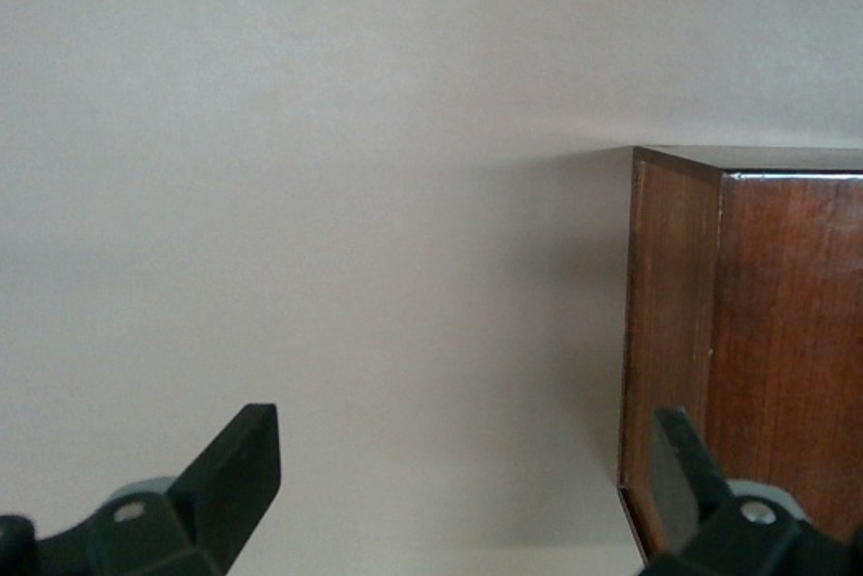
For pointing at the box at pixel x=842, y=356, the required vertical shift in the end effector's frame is down.
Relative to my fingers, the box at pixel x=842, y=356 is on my right.
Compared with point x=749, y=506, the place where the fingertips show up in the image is higher.
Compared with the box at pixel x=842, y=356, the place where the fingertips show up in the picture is lower.
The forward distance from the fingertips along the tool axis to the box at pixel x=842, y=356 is 0.229 m.
